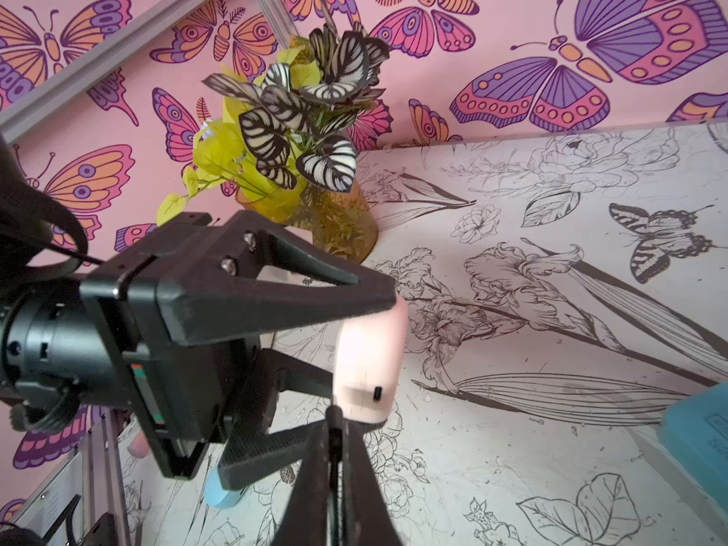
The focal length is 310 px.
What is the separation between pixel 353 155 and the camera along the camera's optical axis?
0.30 meters

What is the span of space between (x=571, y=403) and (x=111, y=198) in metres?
0.65

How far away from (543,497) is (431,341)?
14.3 centimetres

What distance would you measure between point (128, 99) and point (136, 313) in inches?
22.12

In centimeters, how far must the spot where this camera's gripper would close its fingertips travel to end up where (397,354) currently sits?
4.0

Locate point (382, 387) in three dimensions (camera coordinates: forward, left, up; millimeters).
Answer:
(125, -7, -43)

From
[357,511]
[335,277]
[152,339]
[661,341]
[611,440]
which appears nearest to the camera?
[357,511]

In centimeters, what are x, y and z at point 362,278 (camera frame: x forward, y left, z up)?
(12.0, 0.1, -0.2)

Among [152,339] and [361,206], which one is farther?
[361,206]

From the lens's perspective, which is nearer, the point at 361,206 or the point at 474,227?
the point at 474,227

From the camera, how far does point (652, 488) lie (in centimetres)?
20.9

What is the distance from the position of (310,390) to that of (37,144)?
0.56 m

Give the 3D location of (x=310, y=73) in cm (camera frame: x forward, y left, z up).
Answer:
(30.2, 5.5, 18.7)

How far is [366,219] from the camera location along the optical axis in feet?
1.54

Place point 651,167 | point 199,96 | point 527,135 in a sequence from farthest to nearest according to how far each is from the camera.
point 199,96 → point 527,135 → point 651,167

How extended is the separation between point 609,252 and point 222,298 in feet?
1.16

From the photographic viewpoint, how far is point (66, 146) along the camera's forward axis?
42.2 centimetres

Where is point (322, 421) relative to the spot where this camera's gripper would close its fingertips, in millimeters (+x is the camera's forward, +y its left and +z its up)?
(7, 5, 3)

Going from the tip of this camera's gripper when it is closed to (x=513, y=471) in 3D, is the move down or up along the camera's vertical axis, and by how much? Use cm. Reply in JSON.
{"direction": "down", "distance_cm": 8.8}

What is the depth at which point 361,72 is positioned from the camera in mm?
294

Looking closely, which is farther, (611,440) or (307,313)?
(611,440)

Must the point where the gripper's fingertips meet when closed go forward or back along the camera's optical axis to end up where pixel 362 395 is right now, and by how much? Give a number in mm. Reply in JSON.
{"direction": "forward", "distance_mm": 31}

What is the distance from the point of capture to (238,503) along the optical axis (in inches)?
12.47

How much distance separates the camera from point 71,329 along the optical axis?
0.11 meters

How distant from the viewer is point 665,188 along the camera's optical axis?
12.93 inches

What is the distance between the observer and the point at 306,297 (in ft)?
0.34

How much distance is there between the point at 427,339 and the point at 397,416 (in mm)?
80
